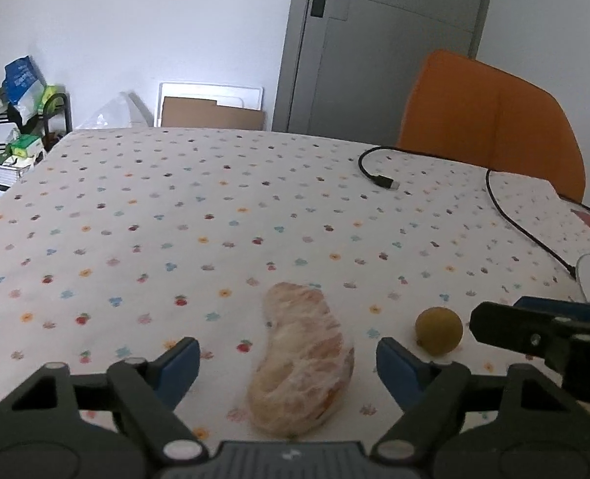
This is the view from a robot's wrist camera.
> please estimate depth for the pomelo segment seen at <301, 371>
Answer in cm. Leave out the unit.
14.2
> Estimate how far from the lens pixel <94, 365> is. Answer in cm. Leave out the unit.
14.8
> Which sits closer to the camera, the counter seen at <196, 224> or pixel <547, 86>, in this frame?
counter seen at <196, 224>
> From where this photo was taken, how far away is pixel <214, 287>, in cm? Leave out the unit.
20.6
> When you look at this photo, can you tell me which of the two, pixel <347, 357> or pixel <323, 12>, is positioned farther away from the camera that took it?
pixel <323, 12>
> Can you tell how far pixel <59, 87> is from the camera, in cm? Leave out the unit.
136.0
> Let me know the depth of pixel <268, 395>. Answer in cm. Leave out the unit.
13.7
